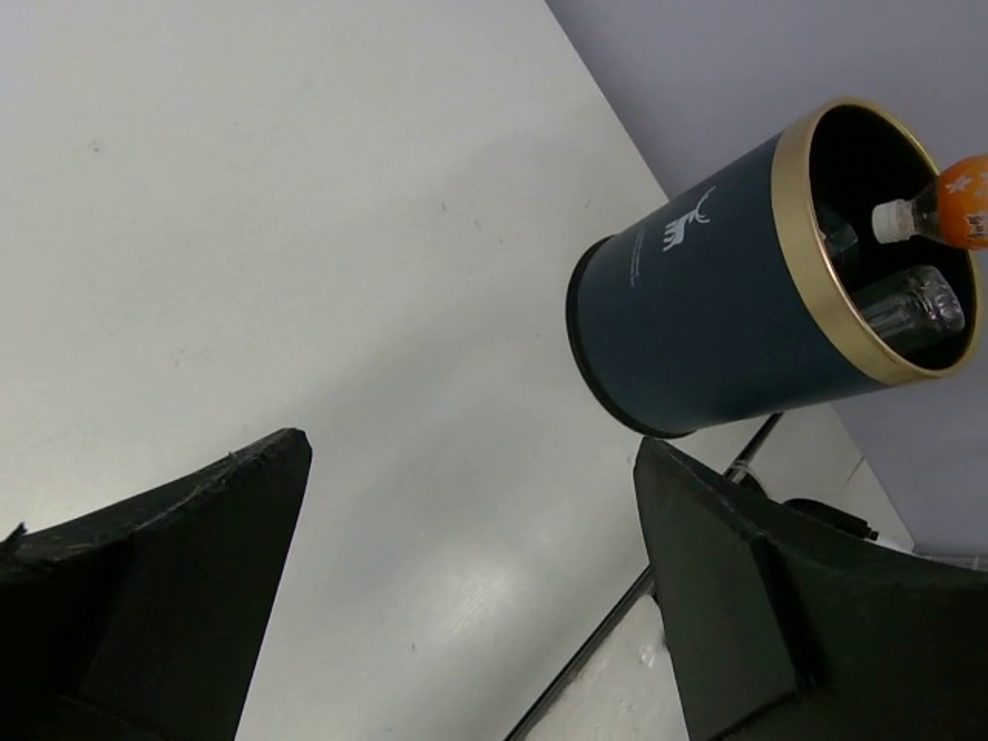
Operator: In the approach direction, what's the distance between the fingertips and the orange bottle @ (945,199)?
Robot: 274 millimetres
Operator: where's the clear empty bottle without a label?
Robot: inside the bin
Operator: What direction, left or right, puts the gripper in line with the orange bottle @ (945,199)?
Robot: Right
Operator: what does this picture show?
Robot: a robot gripper's black fingers frame a pale surface, with a dark blue, gold-rimmed bin on the right that has bottles in its opening.
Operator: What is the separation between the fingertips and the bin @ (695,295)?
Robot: 374 millimetres
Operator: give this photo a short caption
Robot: a dark blue bin with a gold rim holds plastic bottles beside a pale wall.
